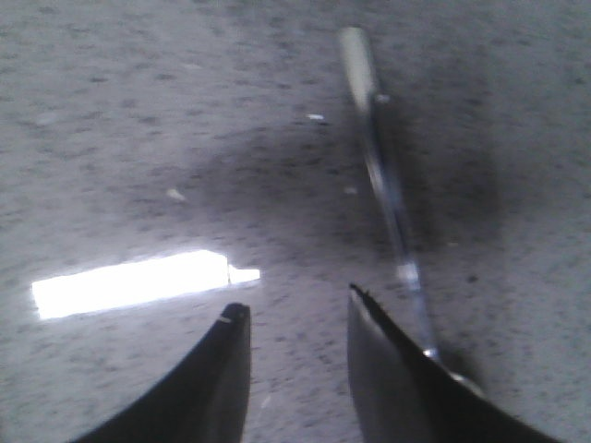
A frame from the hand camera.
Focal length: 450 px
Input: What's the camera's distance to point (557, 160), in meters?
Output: approximately 0.184 m
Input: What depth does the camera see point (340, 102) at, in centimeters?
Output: approximately 17.8 cm
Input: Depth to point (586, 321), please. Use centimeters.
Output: approximately 19.5 cm
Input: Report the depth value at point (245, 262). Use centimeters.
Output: approximately 18.7 cm
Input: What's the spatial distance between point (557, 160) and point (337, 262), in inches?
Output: approximately 3.8 in
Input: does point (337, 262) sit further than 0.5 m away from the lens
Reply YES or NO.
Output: NO
